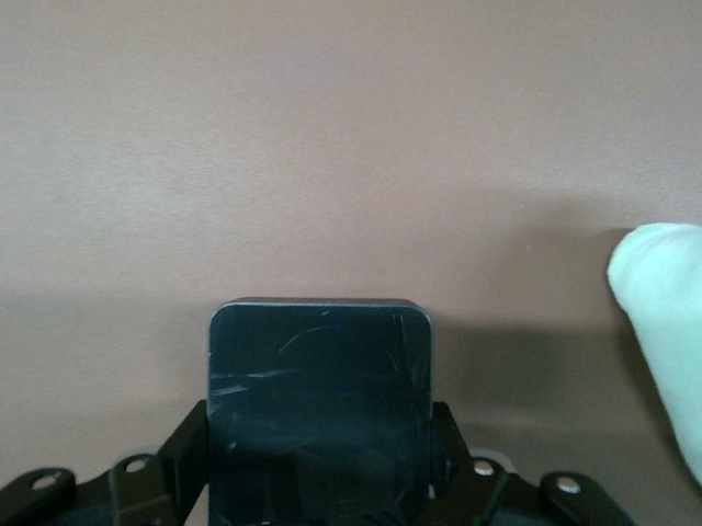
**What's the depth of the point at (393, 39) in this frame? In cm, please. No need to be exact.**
Estimated at 17 centimeters.

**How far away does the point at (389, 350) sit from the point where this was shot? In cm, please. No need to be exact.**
It's 14 centimeters away.

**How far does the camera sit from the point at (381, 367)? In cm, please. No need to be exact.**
It's about 14 centimeters away.

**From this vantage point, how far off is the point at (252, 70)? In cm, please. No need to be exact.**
The depth is 17 centimeters.

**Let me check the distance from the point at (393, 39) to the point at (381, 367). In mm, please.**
That's roughly 129 millimeters.

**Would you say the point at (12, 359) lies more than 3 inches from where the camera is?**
Yes

